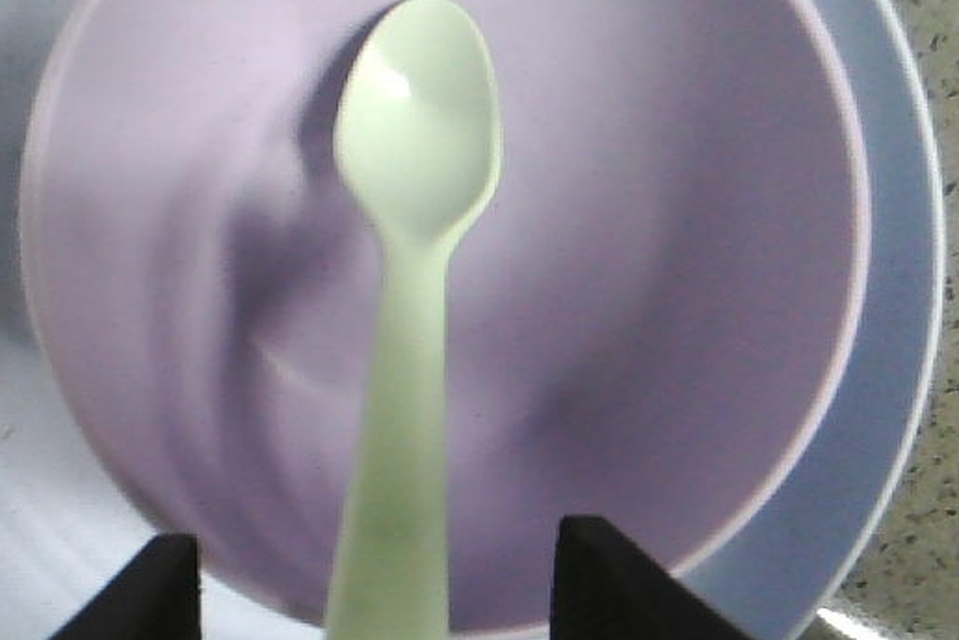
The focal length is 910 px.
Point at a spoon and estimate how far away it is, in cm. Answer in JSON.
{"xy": [417, 144], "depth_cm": 16.5}
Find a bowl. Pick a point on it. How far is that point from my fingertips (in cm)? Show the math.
Where the fingertips would meet: pixel (376, 583), depth ≈ 12.0 cm
Bowl: pixel (656, 283), depth ≈ 17.7 cm
Forward = object depth − fingertip depth = 17.7 − 12.0 = 5.7 cm
Right of the fingertips ≈ 5.4 cm
Down from the fingertips ≈ -4.4 cm
Straight-line distance = √(forward² + right² + down²) = √(5.7² + 5.4² + (-4.4)²) = 9.0 cm
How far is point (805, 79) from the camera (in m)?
0.151
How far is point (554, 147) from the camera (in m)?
0.183
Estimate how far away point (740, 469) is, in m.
0.161
